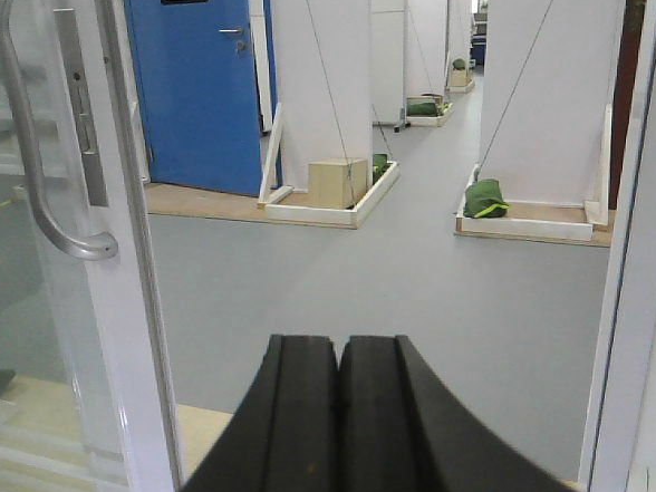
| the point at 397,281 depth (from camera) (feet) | 7 |
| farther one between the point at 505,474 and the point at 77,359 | point at 77,359 |
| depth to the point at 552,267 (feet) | 8 |
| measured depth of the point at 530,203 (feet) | 10 |
